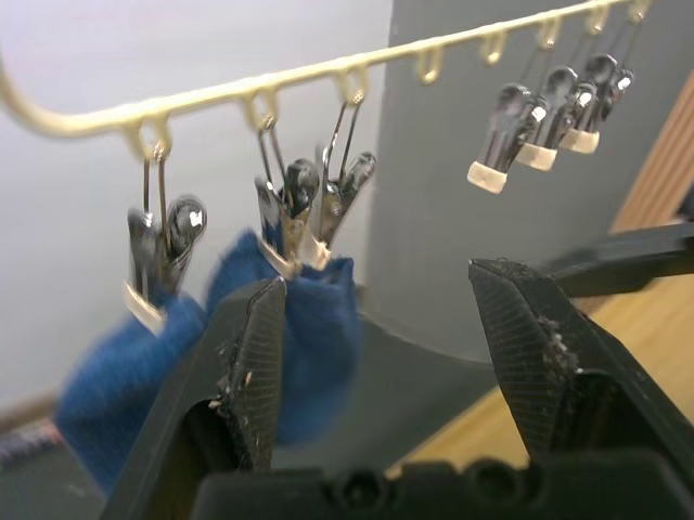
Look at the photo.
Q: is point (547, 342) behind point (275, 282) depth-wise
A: no
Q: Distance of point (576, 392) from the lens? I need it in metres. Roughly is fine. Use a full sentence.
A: The range from the camera to point (576, 392) is 0.06 metres.
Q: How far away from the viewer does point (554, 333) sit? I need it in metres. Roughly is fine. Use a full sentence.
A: Seen from the camera, point (554, 333) lies at a depth of 0.07 metres.
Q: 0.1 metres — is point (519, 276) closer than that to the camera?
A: yes
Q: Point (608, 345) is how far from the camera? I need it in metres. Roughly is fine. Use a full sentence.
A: Point (608, 345) appears at a camera distance of 0.07 metres.
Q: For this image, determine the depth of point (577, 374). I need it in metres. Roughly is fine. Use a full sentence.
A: As far as I can tell, point (577, 374) is 0.06 metres from the camera.
